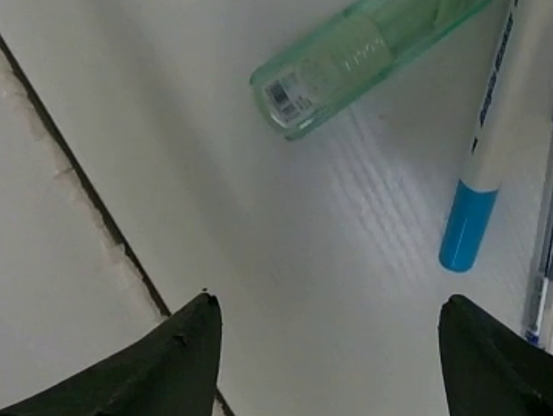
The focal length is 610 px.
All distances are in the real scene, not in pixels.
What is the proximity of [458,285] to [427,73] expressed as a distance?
75 mm

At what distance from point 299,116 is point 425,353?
10.0 cm

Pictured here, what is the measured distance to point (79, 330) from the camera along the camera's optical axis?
28.8cm

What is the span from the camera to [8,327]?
0.308 m

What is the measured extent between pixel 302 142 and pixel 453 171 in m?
0.054

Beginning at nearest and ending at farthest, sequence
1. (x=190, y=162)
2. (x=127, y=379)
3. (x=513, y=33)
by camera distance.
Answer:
(x=127, y=379), (x=513, y=33), (x=190, y=162)

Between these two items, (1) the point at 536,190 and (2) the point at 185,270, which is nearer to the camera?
(1) the point at 536,190

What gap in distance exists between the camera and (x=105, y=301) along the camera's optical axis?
0.275 metres

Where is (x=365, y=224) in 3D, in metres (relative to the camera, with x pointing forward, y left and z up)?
(0.215, -0.032, -0.006)

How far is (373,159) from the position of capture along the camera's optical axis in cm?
20.6

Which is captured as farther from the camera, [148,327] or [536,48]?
[148,327]

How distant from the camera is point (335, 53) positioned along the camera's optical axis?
0.616 ft

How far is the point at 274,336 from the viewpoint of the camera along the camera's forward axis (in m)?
0.249

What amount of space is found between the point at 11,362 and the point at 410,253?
218mm

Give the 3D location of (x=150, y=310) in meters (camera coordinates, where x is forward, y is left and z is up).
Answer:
(0.268, 0.054, -0.044)

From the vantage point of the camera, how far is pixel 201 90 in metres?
0.224

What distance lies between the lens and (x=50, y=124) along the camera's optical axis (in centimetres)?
25.8

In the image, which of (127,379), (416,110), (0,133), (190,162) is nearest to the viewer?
(127,379)

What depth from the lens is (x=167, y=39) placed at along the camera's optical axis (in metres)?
0.223

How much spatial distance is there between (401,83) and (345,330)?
0.320ft

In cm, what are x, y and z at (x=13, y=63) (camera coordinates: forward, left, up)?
(25.6, 10.5, 5.8)
